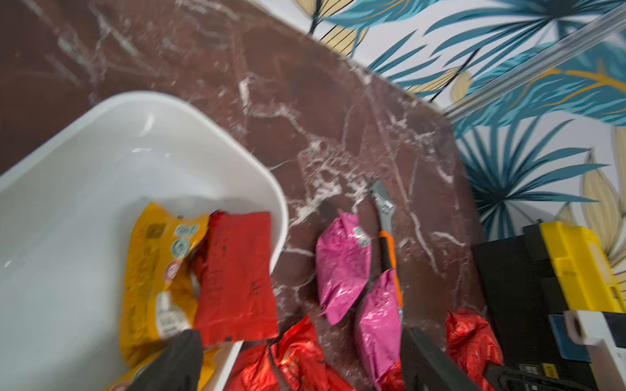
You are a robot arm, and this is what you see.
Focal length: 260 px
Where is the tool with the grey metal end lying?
It is on the brown marbled surface, next to the pink packets.
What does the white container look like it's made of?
Smooth plastic
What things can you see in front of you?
Colourful packets, a white container, a tool, a black and yellow object
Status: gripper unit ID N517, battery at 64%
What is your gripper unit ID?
N517
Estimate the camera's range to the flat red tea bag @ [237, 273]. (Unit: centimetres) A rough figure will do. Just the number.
19
